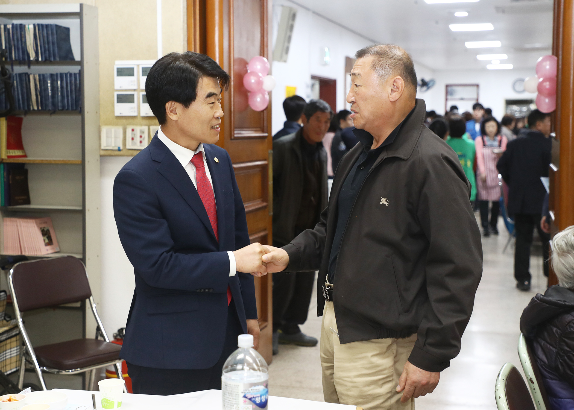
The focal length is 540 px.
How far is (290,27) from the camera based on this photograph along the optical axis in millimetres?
7355

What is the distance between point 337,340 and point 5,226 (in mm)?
2491

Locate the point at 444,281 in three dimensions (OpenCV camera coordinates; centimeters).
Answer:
(46, 22, 158)

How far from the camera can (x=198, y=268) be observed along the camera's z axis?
1691 millimetres

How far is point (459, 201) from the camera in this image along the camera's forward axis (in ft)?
5.27

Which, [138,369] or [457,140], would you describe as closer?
[138,369]

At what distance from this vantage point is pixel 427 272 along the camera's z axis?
1.63 metres

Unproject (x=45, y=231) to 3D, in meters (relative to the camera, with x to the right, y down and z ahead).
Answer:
(-1.54, 0.17, 3.42)

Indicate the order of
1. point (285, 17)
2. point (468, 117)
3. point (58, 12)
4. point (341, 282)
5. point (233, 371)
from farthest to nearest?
point (468, 117), point (285, 17), point (58, 12), point (341, 282), point (233, 371)

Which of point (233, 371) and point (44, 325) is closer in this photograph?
point (233, 371)

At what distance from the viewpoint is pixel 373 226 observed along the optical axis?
5.51 ft

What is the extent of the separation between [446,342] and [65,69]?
2.96 metres

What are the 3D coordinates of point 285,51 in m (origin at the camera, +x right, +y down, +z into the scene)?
(-0.02, -2.11, 7.38)

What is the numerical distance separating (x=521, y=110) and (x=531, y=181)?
15.1m

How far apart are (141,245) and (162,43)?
1795mm

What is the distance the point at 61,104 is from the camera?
3.19 metres

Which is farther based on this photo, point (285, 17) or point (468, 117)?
point (468, 117)

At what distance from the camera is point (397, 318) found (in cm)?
167

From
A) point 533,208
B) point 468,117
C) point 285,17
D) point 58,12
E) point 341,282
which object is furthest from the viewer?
point 468,117

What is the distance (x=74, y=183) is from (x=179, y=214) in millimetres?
2043

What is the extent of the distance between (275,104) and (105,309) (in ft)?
15.3

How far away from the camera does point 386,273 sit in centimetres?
167

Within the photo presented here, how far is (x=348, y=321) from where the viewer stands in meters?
1.74
